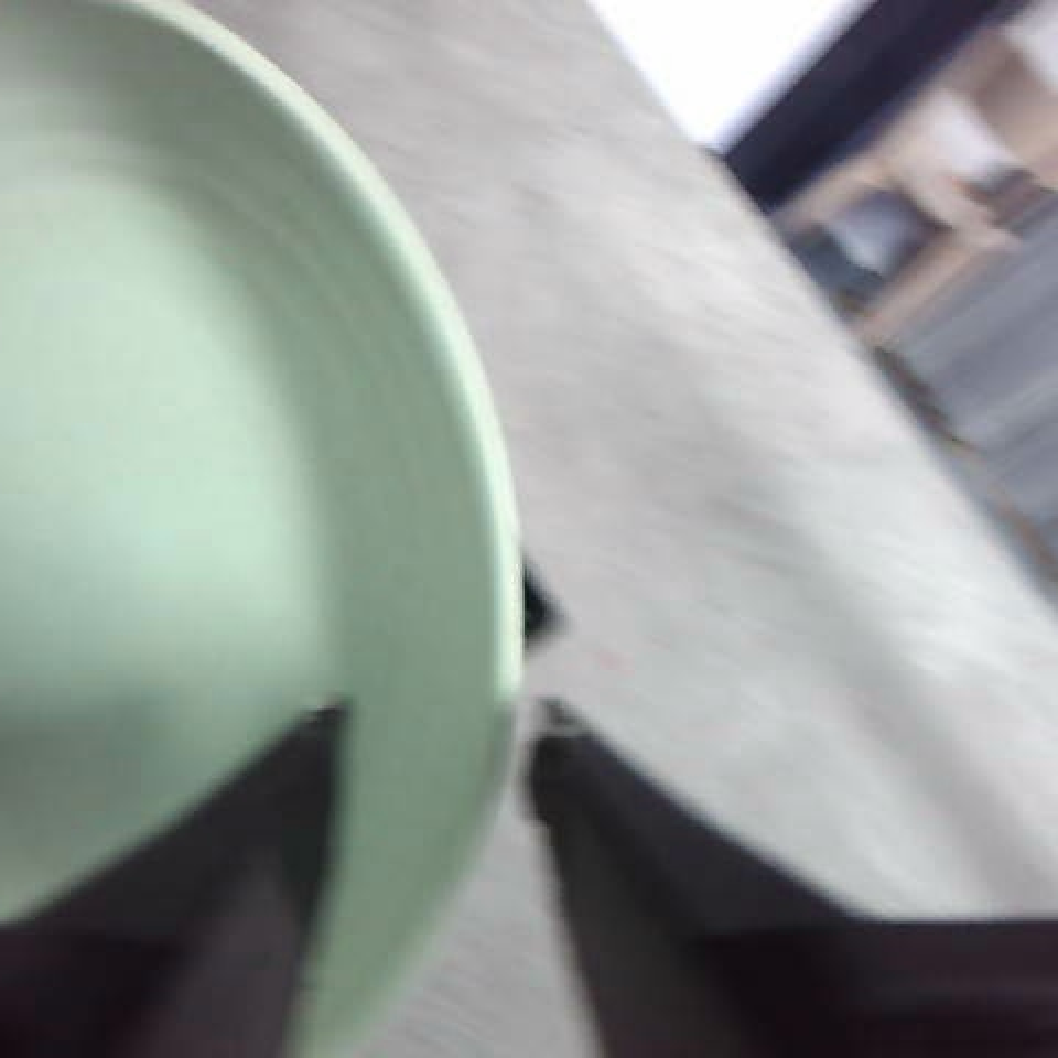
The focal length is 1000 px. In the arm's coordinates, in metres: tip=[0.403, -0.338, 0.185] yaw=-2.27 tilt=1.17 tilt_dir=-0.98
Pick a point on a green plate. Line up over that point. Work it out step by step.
Green plate: pixel (117, 468)
Where the gripper would land: (57, 1044)
Gap right in the picture ~ -0.044 m, ignoring height (the point only appears right of the landing spot because of the viewpoint)
Gap up in the picture ~ 0.055 m
Picture right, in the arm's axes = (cos(yaw), sin(yaw)) = (cos(-2.27), sin(-2.27)) = (-0.644, -0.765)
Picture up, in the arm's axes = (-sin(yaw), cos(yaw)) = (0.765, -0.644)
Move = gap right * picture right + gap up * picture up = -0.044 * (-0.644, -0.765) + 0.055 * (0.765, -0.644) = (0.070, -0.002) m
Target = tip + move = (0.403, -0.338) + (0.070, -0.002) = (0.473, -0.340) m
Distance to move = sqrt(0.070**2 + (-0.002)**2) = 0.070 m
Already lined up (within 0.02 m)? 0.070 >= 0.02, so no
